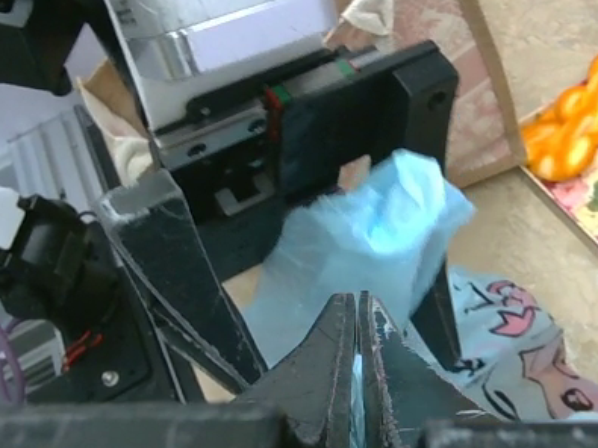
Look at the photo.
(1) What distance is the surface at (117, 336) from the camera at? Report lengths in inches. Roughly is fine. Tell me briefly.
Solution: Around 23 in.
(2) Guess how far the surface at (2, 23) is from the lens. Report lengths in inches. Roughly is fine. Tell me briefly.
Solution: Approximately 9 in.
(3) What's the difference between how far the surface at (3, 80) is and how far the surface at (326, 221) is from the camera? Report lengths in inches. Roughly is fine. Tell me briefly.
Solution: Approximately 3 in.
(4) Depth-wise, which is further back, the surface at (573, 120) or the surface at (338, 132)? Tell me briefly.
Solution: Farther: the surface at (573, 120)
(5) What distance separates the surface at (412, 211) from the camera? Report lengths in inches. Roughly is fine. Tell me briefly.
Solution: Around 6 in.
(6) Please determine how far apart the surface at (412, 211) and the surface at (3, 80) are. Report lengths in inches. Roughly is fine. Tell me briefly.
Solution: I get 7 in.
